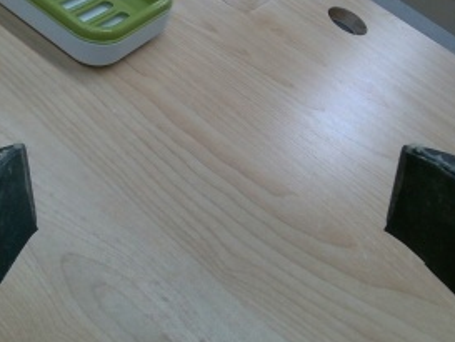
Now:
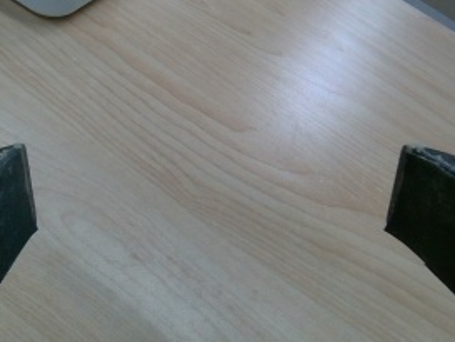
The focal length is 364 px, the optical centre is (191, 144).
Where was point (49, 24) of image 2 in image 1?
[91, 72]
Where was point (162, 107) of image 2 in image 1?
[200, 166]
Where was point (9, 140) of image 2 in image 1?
[43, 199]
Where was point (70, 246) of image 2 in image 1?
[99, 322]
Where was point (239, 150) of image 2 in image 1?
[278, 218]
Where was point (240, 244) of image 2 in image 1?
[278, 328]
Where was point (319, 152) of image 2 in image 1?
[363, 222]
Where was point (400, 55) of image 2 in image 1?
[449, 113]
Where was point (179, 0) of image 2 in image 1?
[221, 49]
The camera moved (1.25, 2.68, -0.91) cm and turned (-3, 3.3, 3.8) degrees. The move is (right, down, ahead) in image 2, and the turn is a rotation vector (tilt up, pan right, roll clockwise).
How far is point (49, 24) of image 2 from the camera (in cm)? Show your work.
Same point in image 1: (91, 72)
Lens distortion: small
Without the rotation = (91, 72) rotated by (3, -3.3, -3.8) degrees = (61, 58)
Disparity in y = 58 - 24 = 34 px
Pixels from centre = 58 - 144 = -86 px
Depth = (focal length * move down - pixels from centre * move ahead) / disparity = (364 * 2.68 - (-86) * (-0.91)) / 34 = (975.52 - 78.26) / 34 = 897.26 / 34 = 26.4 cm
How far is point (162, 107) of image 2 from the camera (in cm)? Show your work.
Same point in image 1: (200, 166)
Lens distortion: small
Without the rotation = (200, 166) rotated by (3, -3.3, -3.8) degrees = (180, 147)
Disparity in y = 147 - 107 = 40 px
Pixels from centre = 147 - 144 = 3 px
Depth = (focal length * move down - pixels from centre * move ahead) / disparity = (364 * 2.68 - 3 * (-0.91)) / 40 = (975.52 - (-2.73)) / 40 = 978.25 / 40 = 24.5 cm
